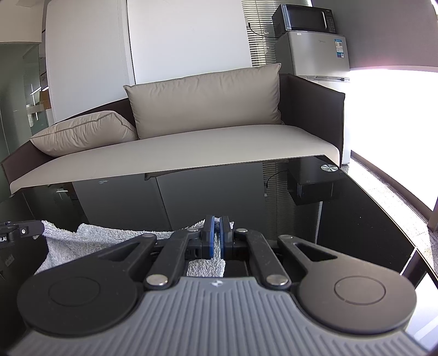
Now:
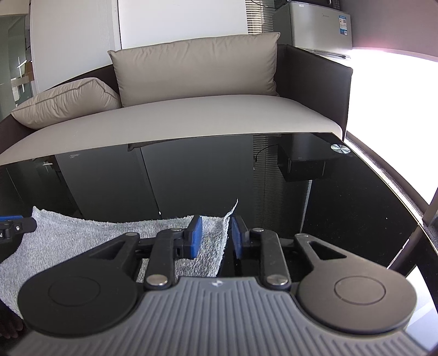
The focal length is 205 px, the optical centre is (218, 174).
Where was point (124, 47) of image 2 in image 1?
[138, 81]
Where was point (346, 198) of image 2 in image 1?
[326, 208]
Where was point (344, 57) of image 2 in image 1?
[343, 79]
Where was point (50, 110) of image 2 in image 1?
[69, 140]
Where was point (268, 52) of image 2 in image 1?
[271, 83]
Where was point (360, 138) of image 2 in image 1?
[364, 157]
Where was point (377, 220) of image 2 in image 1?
[351, 223]
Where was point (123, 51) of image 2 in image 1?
[137, 86]
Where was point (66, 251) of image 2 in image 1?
hidden
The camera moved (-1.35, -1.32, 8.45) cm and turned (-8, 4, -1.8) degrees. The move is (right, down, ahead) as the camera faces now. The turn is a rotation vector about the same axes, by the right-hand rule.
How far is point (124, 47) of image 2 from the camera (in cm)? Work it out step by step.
Same point in image 1: (138, 81)
Lens distortion: too large to triangulate
Estimated depth: about 122.4 cm
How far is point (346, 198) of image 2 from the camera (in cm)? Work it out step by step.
Same point in image 1: (326, 208)
Lens distortion: too large to triangulate
Estimated depth: about 22.5 cm
